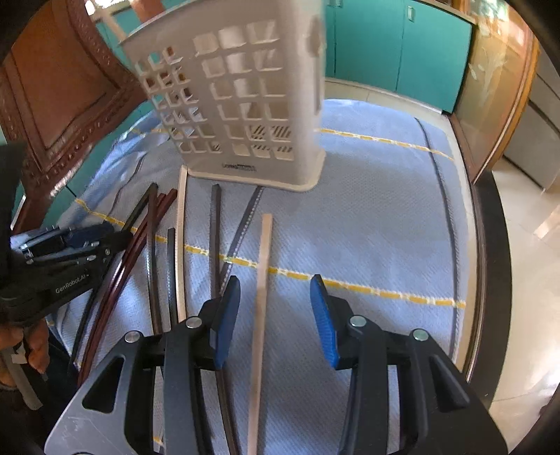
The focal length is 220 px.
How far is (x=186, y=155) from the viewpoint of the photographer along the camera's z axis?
18.3 centimetres

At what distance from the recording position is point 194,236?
0.17m

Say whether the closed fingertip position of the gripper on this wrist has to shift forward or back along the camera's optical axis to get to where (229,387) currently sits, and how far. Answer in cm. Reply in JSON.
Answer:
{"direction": "back", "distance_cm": 2.6}

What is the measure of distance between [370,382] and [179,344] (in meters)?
0.06

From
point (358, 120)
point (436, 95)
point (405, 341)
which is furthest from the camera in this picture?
point (436, 95)

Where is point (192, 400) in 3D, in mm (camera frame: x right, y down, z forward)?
(-23, 47, 41)

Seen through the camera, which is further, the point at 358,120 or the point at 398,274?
the point at 358,120

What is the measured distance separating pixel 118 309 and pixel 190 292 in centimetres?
7.5

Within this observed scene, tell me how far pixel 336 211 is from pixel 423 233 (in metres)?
0.07

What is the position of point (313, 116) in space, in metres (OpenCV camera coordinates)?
(0.025, -0.075, 0.130)

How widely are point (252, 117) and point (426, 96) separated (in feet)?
4.98

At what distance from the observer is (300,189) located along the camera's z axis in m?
0.17

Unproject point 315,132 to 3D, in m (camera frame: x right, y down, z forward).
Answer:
(0.029, -0.071, 0.148)

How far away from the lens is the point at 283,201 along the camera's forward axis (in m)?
0.17

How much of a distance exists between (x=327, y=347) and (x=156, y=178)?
0.23m

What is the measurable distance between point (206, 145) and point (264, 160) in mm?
53

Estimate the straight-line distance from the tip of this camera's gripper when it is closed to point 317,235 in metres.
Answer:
0.05

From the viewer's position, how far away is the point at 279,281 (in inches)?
5.42

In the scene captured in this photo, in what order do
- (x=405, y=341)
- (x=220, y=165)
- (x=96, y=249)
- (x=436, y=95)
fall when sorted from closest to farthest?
(x=405, y=341)
(x=96, y=249)
(x=220, y=165)
(x=436, y=95)

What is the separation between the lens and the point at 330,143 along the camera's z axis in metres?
0.20

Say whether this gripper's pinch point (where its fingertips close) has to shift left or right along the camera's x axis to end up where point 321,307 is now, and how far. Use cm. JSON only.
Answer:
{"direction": "right", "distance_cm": 2.0}

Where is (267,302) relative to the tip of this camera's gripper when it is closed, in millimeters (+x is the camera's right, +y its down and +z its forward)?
(-7, 11, 2)

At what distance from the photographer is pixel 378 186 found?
166 millimetres

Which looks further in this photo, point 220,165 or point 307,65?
point 220,165

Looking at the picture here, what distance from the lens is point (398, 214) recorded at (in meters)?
0.15

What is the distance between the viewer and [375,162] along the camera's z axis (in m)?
0.18

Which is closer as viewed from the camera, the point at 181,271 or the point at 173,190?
the point at 181,271
